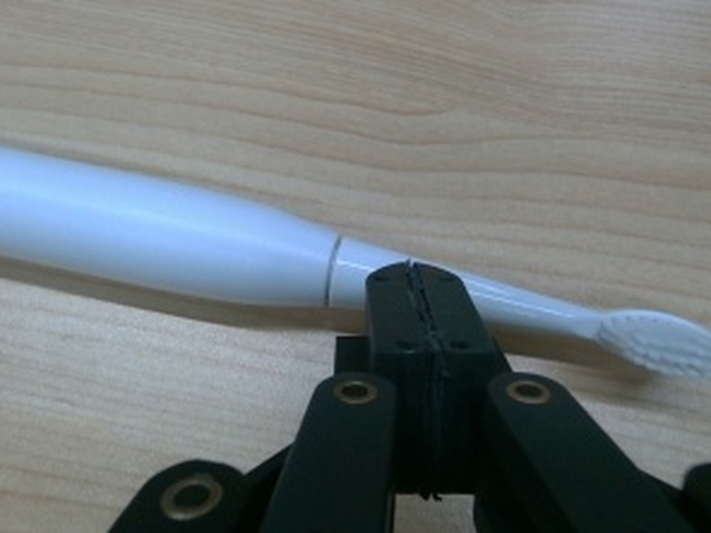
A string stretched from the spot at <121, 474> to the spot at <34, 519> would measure 0.7 inches.
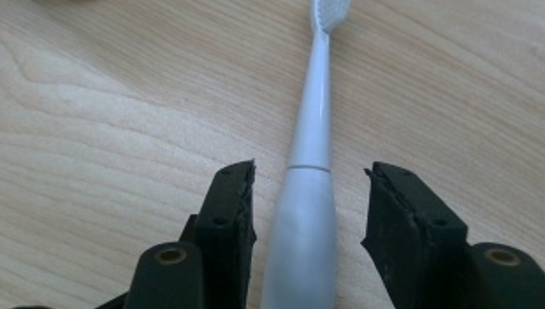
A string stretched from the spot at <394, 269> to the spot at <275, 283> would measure 2.1 inches.
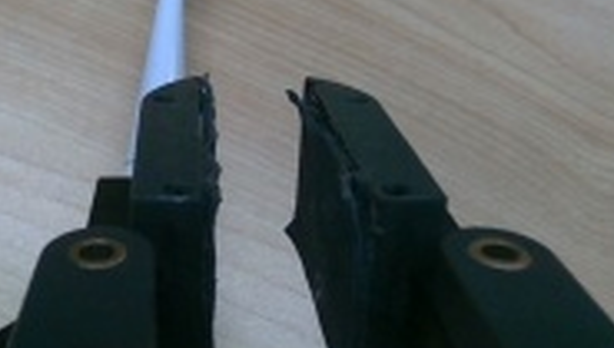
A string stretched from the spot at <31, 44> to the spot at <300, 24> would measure 3.1 inches.
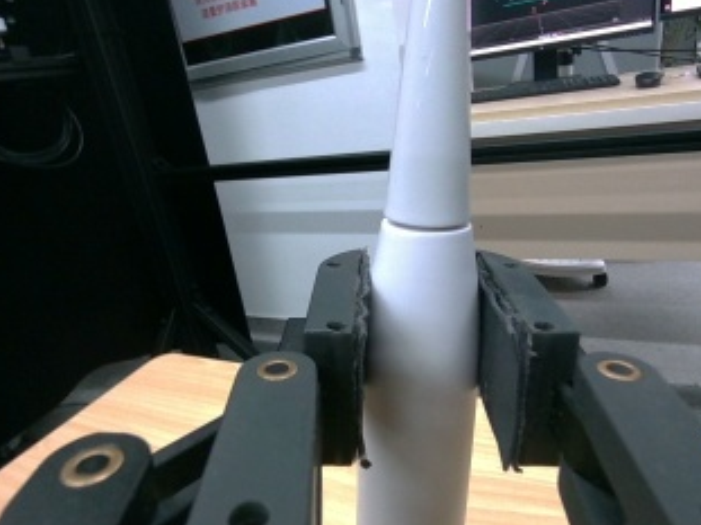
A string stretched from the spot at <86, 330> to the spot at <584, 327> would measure 58.2 inches.
